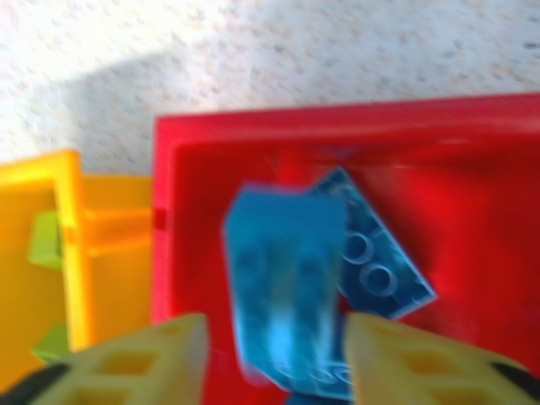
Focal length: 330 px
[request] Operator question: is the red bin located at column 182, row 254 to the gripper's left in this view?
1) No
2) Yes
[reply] 2
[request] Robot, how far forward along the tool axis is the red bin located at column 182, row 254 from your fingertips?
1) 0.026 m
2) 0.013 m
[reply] 1
